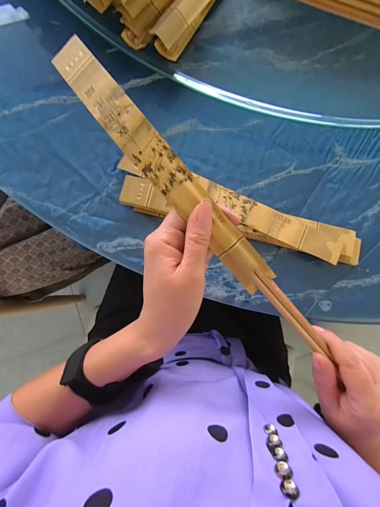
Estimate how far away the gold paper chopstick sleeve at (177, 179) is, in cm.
22.5
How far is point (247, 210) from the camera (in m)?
0.305
